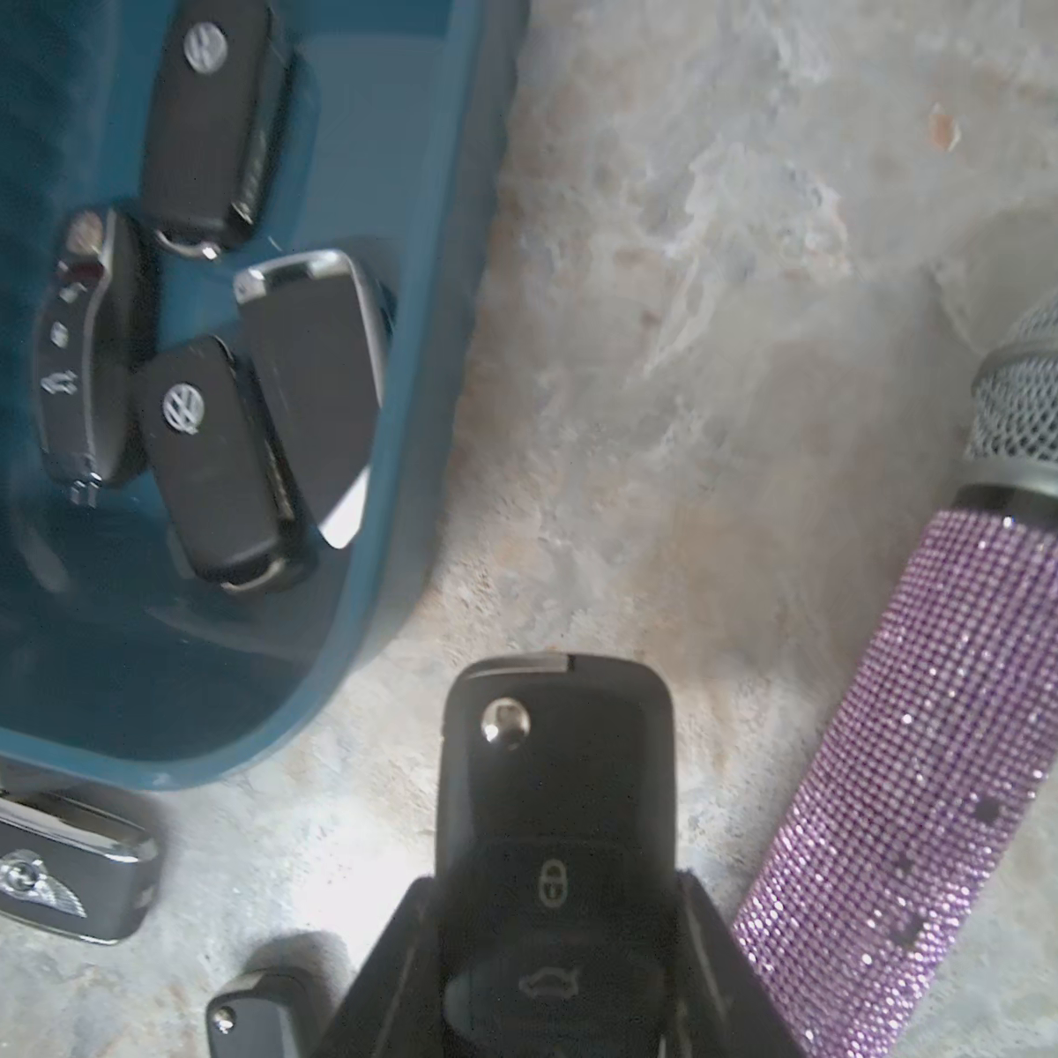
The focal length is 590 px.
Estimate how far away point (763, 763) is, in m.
0.167
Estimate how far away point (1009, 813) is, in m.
0.122
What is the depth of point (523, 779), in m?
0.086
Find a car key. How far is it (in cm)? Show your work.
Location: (95, 321)
Opposite edges: (33, 349), (143, 358)
Size in the image = √((143 - 33)² + (358 - 349)²) = 110 px
Real size ≈ 3.2 cm
Depth = focal length × real size / size in the image = 590 × 3.2 / 110 = 17.2 cm
